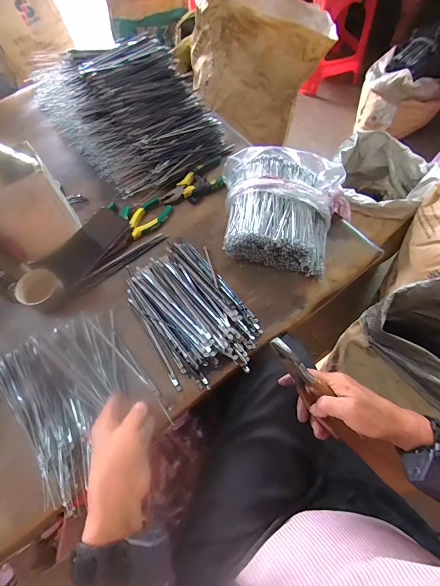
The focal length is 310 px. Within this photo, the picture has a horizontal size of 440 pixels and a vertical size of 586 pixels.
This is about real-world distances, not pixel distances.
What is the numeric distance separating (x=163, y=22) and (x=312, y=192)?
1.259 m

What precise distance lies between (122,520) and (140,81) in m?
0.691

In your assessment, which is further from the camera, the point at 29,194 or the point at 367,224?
the point at 367,224

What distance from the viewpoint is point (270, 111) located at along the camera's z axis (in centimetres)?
107.3

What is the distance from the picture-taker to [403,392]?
0.582 meters

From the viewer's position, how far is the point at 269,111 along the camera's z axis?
1.073m

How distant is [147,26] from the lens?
128.0cm

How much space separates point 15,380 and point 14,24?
2060mm

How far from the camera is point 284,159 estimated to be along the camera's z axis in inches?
21.20

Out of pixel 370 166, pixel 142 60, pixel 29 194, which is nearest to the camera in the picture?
pixel 29 194

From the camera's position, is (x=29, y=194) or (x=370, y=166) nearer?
(x=29, y=194)

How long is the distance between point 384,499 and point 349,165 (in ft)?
3.379

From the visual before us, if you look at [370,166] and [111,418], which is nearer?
[111,418]

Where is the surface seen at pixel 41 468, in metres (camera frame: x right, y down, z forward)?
(-0.229, 0.225, 0.397)

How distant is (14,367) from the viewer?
478 millimetres

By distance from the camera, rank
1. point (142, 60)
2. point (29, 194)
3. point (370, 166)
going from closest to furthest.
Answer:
point (29, 194) < point (142, 60) < point (370, 166)

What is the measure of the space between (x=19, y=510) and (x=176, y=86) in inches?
30.01

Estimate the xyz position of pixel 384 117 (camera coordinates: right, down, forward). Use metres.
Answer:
(0.880, -0.940, 1.654)

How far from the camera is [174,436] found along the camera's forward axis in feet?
2.981

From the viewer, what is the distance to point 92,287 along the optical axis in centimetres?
54.3

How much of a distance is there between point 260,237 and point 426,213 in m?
0.559

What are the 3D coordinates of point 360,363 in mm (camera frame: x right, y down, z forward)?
(288, 144, 633)

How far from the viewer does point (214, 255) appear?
0.554 meters
